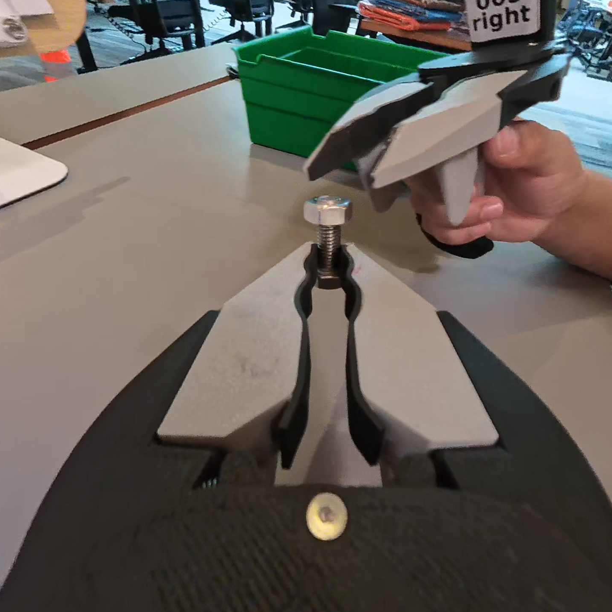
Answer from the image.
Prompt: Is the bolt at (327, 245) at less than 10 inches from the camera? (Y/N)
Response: Y.

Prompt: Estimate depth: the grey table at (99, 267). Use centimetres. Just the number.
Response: 26.7

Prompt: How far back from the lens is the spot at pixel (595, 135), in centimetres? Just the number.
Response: 275.6

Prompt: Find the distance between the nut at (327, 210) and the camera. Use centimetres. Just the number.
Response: 12.2

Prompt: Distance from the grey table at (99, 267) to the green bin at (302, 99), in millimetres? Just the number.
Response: 259

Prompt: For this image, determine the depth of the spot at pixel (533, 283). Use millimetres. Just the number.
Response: 285

